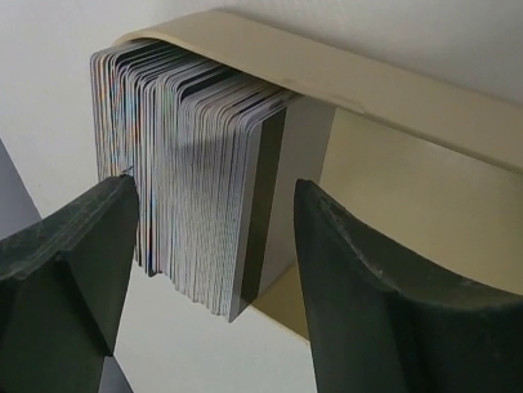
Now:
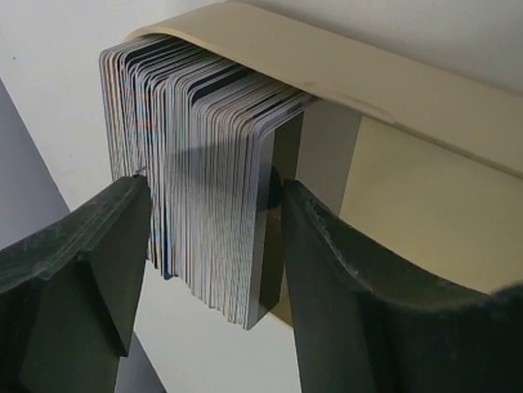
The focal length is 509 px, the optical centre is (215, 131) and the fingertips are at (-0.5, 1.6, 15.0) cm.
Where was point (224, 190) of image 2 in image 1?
[211, 185]
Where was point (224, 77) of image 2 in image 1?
[211, 77]
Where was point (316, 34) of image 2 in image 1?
[292, 39]
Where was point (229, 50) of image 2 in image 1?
[214, 52]
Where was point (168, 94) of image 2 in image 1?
[157, 93]
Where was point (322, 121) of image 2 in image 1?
[301, 117]
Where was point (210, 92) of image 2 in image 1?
[198, 90]
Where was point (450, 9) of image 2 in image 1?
[411, 16]
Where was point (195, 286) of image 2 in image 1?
[179, 282]
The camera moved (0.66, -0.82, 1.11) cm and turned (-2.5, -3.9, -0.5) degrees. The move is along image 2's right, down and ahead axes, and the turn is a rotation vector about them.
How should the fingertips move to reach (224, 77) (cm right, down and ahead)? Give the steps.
In image 1: (211, 77)
Lens distortion: small
Corrected for the turn = (211, 77) rotated by (2.5, 3.9, 0.5) degrees = (246, 54)
Disparity in y = 54 - 77 = -23 px
Pixels from centre = 54 - 131 = -77 px
Depth = (focal length * move down - pixels from centre * move ahead) / disparity = (509 * (-0.82) - (-77) * 1.11) / (-23) = (-417.38 - (-85.47)) / (-23) = -331.91 / (-23) = 14.4 cm
Right of the camera = (x - centre x) * depth / focal length = (224 - 215) * 14.4 / 509 = 0.3 cm
Down from the camera = (y - centre y) * depth / focal length = (77 - 131) * 14.4 / 509 = -1.5 cm
Offset = (right, down, depth) - fingertips = (0.3, -1.5, 14.4) - (-0.5, 1.6, 15.0) = (0.8, -3.1, -0.6) cm
Would closing now pinch that exact spot? no
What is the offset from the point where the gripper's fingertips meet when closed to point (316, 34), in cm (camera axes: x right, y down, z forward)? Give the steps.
In image 1: (292, 39)
Lens distortion: small
Corrected for the turn = (292, 39) rotated by (2.5, 3.9, 0.5) degrees = (330, 15)
Disparity in y = 15 - 34 = -19 px
Pixels from centre = 15 - 131 = -116 px
Depth = (focal length * move down - pixels from centre * move ahead) / disparity = (509 * (-0.82) - (-116) * 1.11) / (-19) = (-417.38 - (-128.76)) / (-19) = -288.62 / (-19) = 15.2 cm
Right of the camera = (x - centre x) * depth / focal length = (316 - 215) * 15.2 / 509 = 3.0 cm
Down from the camera = (y - centre y) * depth / focal length = (34 - 131) * 15.2 / 509 = -2.9 cm
Offset = (right, down, depth) - fingertips = (3.0, -2.9, 15.2) - (-0.5, 1.6, 15.0) = (3.5, -4.5, 0.2) cm
Would closing now pinch that exact spot? no
